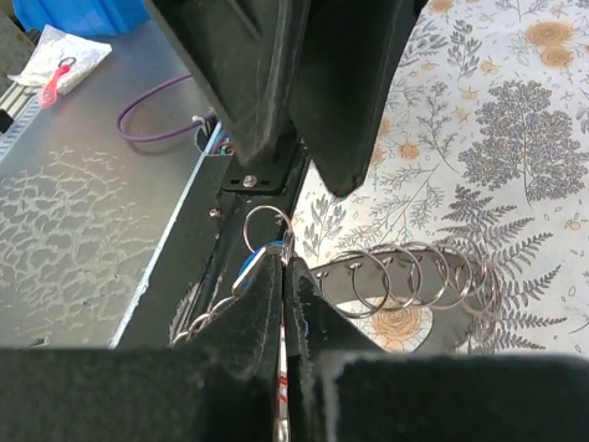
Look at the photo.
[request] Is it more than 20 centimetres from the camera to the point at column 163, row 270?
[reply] yes
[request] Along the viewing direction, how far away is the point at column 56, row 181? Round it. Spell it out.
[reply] sixty-two centimetres
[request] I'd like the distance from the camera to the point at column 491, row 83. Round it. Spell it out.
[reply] fifty centimetres
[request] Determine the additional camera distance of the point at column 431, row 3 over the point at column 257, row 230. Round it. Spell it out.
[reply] fourteen centimetres
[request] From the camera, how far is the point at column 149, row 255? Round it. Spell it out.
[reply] forty-nine centimetres
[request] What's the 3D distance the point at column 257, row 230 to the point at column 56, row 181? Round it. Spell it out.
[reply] thirty-one centimetres
